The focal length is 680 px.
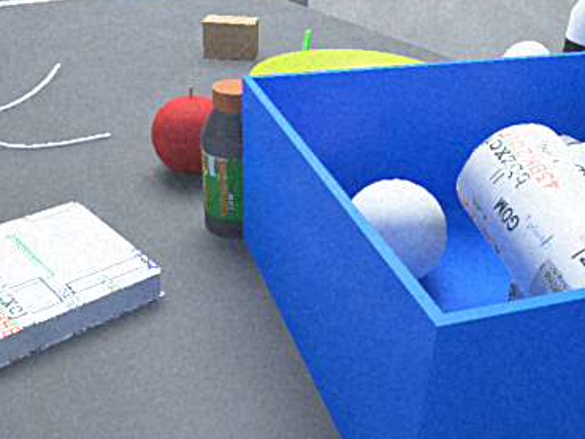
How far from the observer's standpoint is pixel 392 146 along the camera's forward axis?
1.594ft

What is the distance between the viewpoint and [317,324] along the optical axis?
34.3 cm

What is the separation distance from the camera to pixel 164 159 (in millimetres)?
558

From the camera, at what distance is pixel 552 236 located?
32.9 cm

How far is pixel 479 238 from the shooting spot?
494mm

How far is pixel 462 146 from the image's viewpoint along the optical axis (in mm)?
505

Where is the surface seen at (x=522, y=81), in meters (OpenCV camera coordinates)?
(0.166, -0.099, 0.493)

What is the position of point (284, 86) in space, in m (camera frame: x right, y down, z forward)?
(-0.005, -0.085, 0.438)

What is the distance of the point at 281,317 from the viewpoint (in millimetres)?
412

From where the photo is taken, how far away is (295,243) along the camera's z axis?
0.363 m

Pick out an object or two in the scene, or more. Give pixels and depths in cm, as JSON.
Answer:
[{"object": "box", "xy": [230, 37], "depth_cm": 85.1}, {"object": "ball", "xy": [406, 222], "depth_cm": 40.1}]
